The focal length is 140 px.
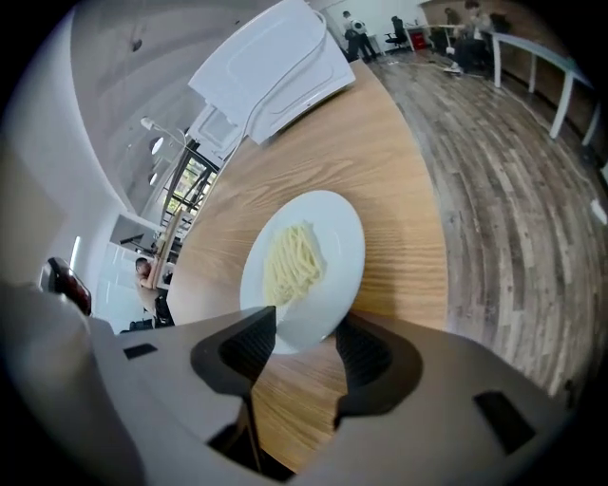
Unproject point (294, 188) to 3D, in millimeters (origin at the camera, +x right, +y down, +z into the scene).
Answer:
(-16, -74, 196)

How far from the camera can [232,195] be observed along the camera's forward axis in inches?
13.88

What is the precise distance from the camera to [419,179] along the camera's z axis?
10.1 cm

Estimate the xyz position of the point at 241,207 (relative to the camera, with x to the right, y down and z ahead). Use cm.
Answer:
(-13.2, -6.9, 28.1)

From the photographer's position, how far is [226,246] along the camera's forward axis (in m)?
0.26

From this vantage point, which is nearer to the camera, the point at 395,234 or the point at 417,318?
the point at 417,318

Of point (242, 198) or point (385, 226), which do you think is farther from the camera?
point (242, 198)

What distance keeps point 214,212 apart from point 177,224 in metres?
1.52

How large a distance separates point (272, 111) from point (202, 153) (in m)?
0.99

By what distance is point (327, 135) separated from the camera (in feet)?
0.67

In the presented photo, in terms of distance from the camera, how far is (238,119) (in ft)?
0.86

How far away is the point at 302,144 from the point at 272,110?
0.14m

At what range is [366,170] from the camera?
13.7 centimetres

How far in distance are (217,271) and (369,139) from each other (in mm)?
328

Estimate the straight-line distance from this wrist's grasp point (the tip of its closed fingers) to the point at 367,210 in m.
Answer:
0.10

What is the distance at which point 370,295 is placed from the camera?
0.10m

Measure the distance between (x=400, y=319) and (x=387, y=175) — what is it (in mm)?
124

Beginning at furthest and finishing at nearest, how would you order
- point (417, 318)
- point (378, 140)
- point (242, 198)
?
point (242, 198) → point (378, 140) → point (417, 318)

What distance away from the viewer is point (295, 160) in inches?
8.87

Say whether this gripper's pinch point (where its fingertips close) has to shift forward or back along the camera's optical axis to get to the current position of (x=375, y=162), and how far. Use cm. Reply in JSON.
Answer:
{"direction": "forward", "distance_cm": 2.6}

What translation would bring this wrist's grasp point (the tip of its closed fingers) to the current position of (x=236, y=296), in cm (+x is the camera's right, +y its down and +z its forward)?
(-9.2, 2.7, 8.0)

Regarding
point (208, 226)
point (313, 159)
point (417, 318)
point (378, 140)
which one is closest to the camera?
point (417, 318)

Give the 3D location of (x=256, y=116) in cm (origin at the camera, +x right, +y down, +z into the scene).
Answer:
(-11.3, -29.3, 26.6)

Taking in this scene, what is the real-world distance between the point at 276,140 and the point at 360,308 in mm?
408

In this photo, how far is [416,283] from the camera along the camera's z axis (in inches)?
3.18

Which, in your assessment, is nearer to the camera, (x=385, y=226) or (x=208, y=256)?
(x=385, y=226)

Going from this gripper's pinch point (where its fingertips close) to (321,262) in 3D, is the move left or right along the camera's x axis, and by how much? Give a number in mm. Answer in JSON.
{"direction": "right", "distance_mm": 21}
